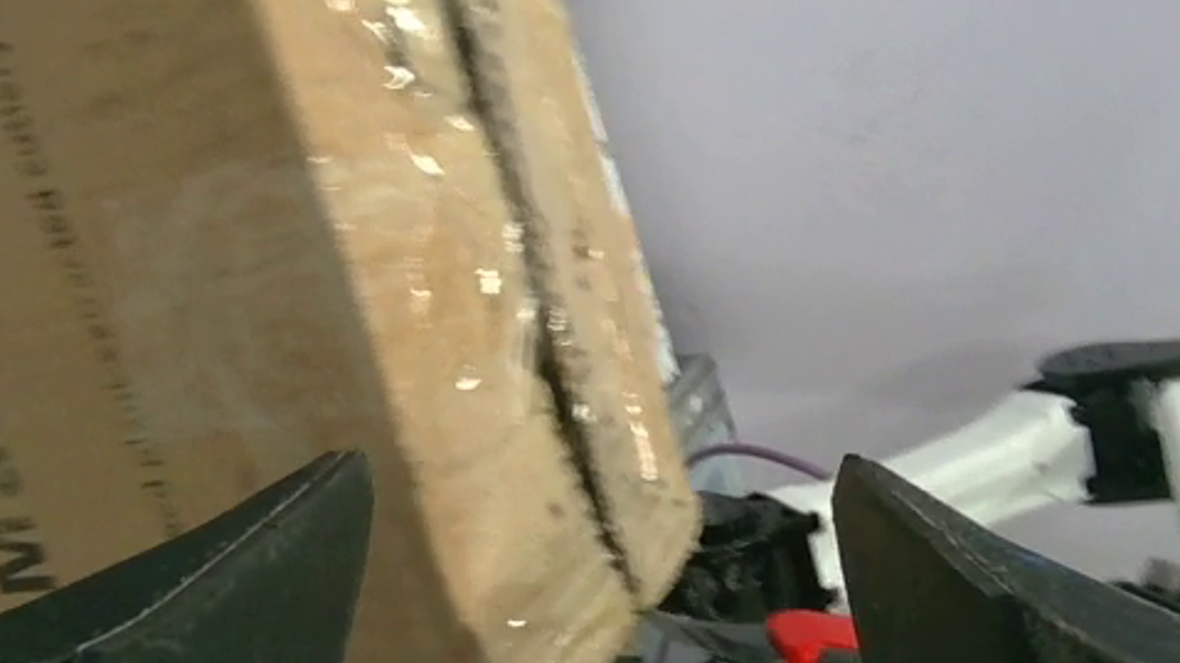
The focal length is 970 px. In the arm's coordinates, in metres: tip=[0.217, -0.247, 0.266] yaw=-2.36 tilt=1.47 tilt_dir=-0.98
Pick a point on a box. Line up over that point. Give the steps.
Box: at (227, 191)
Spot straight below the gripper: (444, 507)
Gap right in the picture ≈ -0.043 m
Gap up in the picture ≈ 0.042 m
Picture right, in the arm's axes = (cos(yaw), sin(yaw)) = (cos(-2.36), sin(-2.36)) = (-0.710, -0.704)
Picture up, in the arm's axes = (-sin(yaw), cos(yaw)) = (0.704, -0.710)
Move = gap right · picture right + gap up · picture up = -0.043 · (-0.710, -0.704) + 0.042 · (0.704, -0.710) = (0.060, 0.000) m
Goal = tip + move = (0.217, -0.247) + (0.060, 0.000) = (0.277, -0.247) m
Length of the move = √(0.060² + 0.000²) = 0.060 m
Lined up already (within 0.02 m)? 0.060 ≥ 0.02, so no
